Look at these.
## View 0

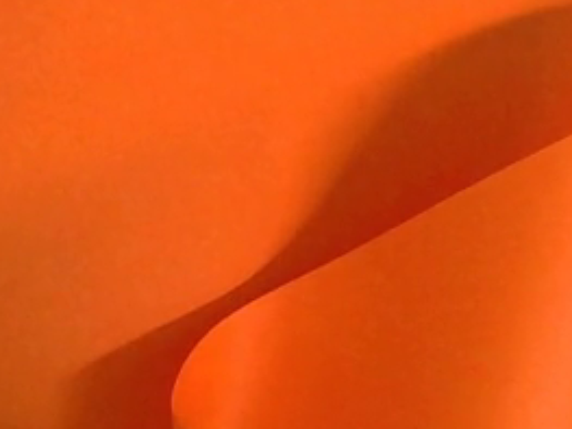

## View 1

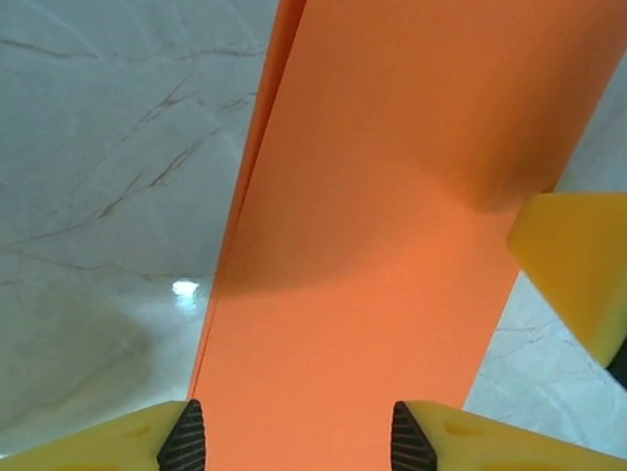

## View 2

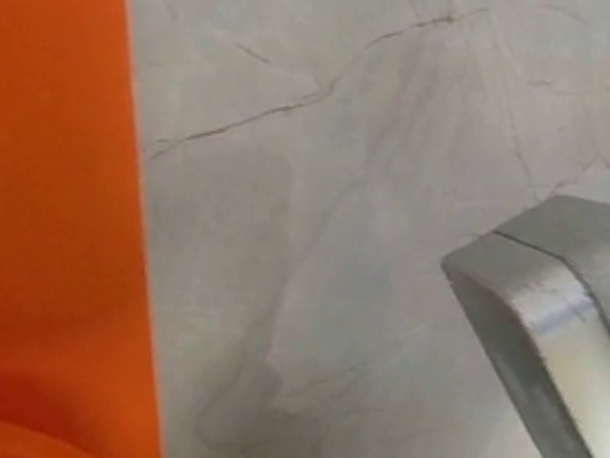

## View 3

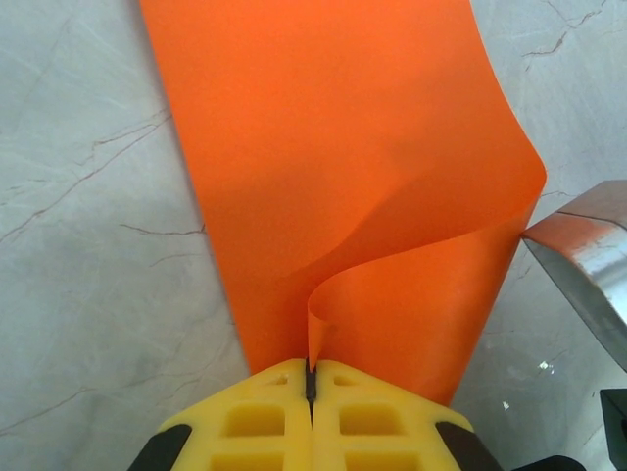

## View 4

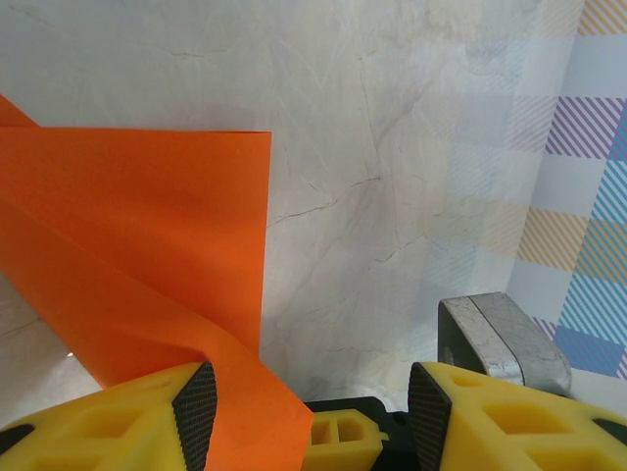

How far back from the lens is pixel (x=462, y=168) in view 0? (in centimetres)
11.2 centimeters

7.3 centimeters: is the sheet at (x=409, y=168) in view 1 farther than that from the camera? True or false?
true

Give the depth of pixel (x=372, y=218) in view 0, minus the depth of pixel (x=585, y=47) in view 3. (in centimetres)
-4.4 centimeters

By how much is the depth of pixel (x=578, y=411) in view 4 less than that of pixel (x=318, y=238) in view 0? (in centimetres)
3.8 centimeters

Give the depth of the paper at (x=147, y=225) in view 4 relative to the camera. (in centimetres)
9.8 centimeters

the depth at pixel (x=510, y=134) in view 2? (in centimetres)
18.9 centimeters

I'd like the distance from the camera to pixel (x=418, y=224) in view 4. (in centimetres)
24.7 centimeters

